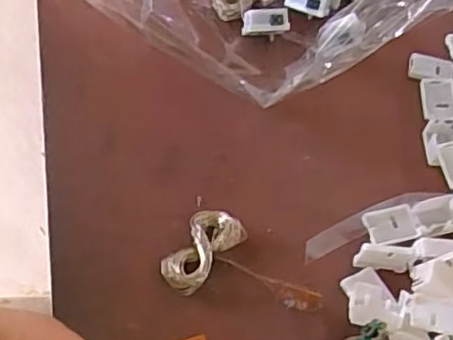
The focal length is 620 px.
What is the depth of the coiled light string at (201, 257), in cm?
31.8
